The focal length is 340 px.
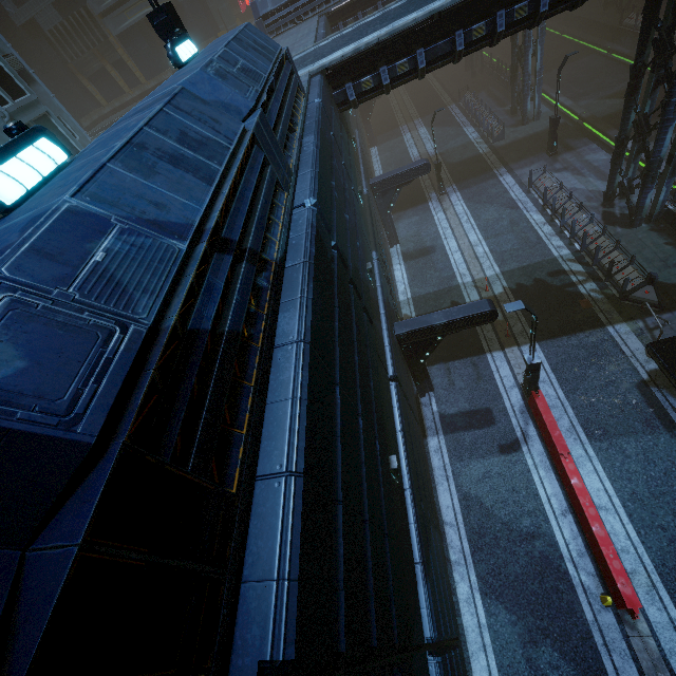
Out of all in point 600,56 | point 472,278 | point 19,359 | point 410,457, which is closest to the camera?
point 19,359

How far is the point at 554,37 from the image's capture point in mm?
38312

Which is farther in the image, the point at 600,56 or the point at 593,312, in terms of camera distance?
the point at 600,56

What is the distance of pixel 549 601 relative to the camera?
1034 cm

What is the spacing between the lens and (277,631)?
7.34ft

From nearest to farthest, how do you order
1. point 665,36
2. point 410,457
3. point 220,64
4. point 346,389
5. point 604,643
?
point 346,389
point 220,64
point 410,457
point 604,643
point 665,36

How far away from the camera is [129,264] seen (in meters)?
2.63

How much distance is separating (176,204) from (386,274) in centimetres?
1294

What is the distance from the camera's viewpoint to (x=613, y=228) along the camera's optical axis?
17.9m

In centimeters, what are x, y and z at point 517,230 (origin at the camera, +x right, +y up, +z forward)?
(1081, 647, 2041)

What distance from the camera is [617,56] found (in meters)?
30.2

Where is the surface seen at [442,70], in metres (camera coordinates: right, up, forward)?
(12.94, 33.30, 42.03)

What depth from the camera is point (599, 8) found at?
35812mm

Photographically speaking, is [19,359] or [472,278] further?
[472,278]

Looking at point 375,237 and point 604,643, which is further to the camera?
point 375,237

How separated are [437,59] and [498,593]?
18470mm

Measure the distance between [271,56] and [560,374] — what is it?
1511 centimetres

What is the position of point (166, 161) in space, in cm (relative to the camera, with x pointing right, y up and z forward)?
(-183, 189, 361)

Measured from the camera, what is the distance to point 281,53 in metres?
8.71

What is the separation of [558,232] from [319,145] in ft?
56.6

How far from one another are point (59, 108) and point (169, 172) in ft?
80.6

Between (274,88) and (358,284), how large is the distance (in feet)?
15.0

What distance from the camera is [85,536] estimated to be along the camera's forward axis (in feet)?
5.31
